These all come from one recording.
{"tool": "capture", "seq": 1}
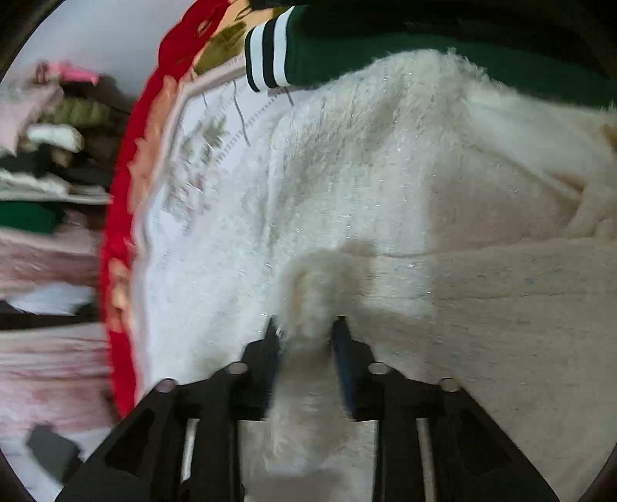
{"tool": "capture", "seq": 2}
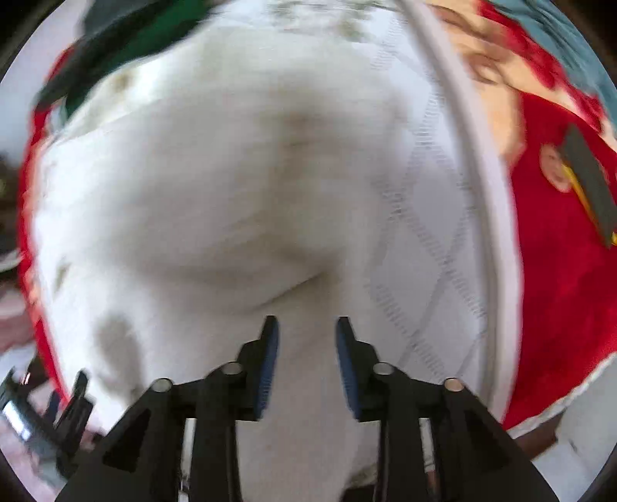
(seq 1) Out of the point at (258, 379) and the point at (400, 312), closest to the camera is the point at (258, 379).
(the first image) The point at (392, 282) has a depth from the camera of 10 cm.
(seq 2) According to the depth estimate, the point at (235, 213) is 11 cm from the camera.
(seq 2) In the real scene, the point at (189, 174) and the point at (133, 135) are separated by 6 cm, point to point.
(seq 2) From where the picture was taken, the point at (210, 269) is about 12 cm away.
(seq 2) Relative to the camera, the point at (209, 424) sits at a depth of 5 cm.
